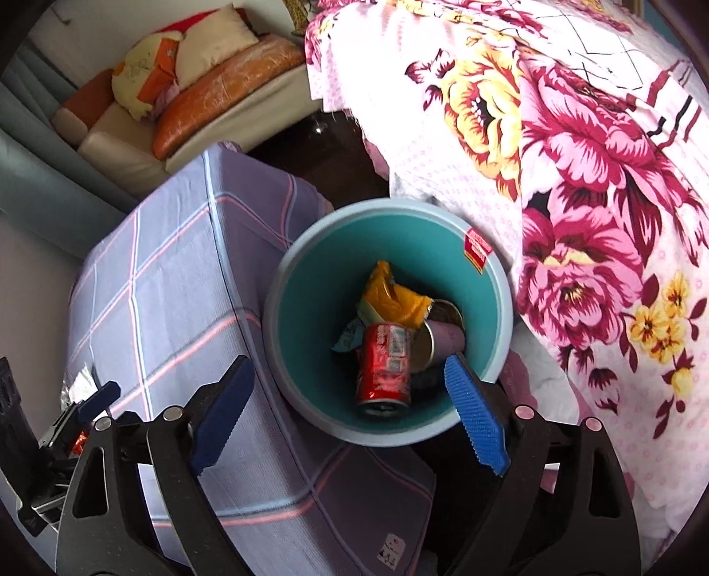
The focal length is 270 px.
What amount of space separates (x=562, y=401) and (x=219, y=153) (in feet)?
1.76

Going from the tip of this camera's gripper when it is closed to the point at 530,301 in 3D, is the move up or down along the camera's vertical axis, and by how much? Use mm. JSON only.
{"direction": "up", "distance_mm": 24}

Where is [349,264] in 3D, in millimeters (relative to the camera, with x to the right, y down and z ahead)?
(-1, -27, 341)

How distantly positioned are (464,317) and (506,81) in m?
0.30

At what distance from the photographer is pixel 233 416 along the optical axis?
0.09 m

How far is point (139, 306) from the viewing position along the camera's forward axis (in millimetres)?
268

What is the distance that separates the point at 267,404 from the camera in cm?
18.7

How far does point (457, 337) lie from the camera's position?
333mm

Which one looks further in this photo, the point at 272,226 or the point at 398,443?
the point at 272,226

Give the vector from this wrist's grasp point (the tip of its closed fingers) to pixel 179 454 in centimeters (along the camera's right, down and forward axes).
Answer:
(-4.6, 0.8, -7.9)

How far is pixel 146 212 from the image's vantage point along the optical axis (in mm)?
344

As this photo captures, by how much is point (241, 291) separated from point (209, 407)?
0.17 metres

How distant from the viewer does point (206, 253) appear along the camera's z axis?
250mm

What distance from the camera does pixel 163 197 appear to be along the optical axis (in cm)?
33.7

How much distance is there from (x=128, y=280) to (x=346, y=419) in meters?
0.35

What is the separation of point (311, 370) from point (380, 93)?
33.0cm

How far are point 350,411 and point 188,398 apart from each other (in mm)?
159

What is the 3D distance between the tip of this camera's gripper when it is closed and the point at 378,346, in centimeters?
14.4

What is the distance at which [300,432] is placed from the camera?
0.686ft

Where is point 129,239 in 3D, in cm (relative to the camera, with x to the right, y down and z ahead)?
(-37.0, -7.8, 34.1)

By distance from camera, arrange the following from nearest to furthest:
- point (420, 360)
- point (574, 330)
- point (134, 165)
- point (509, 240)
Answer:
point (574, 330), point (509, 240), point (420, 360), point (134, 165)

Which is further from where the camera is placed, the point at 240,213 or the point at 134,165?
the point at 134,165

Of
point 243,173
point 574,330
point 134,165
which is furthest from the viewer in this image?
point 134,165

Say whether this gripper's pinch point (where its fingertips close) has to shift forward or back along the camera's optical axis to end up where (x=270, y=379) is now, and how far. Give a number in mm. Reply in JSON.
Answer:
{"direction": "forward", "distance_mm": 79}

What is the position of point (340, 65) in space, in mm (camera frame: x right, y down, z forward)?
(-14, -332, 312)

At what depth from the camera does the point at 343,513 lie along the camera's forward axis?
177 mm

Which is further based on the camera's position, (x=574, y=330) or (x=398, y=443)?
(x=398, y=443)
